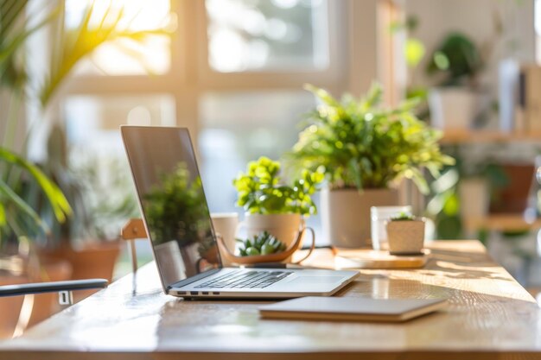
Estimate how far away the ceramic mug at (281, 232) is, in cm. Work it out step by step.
Edges: (248, 237), (314, 237)
Real size ≈ 15.4 cm
Size in the image = 314 − 248 = 66 px
Focal length ≈ 830 px
Distance = focal length × real size ÷ size in the image = 830 × 15.4 ÷ 66 = 193.7 cm
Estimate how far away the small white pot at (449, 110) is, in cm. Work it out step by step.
Edges: (429, 108), (476, 108)
Real size ≈ 19.6 cm
Size in the image = 476 − 429 = 47 px
Distance = focal length × real size ÷ size in the image = 830 × 19.6 ÷ 47 = 346.1 cm
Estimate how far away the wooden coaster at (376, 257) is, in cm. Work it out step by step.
Edges: (334, 259), (428, 259)
Real size ≈ 19.5 cm
Size in the image = 428 − 334 = 94 px
Distance = focal length × real size ÷ size in the image = 830 × 19.5 ÷ 94 = 172.2 cm
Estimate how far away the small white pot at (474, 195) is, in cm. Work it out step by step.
Edges: (474, 177), (474, 217)
Real size ≈ 17.3 cm
Size in the image = 217 − 177 = 40 px
Distance = focal length × real size ÷ size in the image = 830 × 17.3 ÷ 40 = 359.0 cm
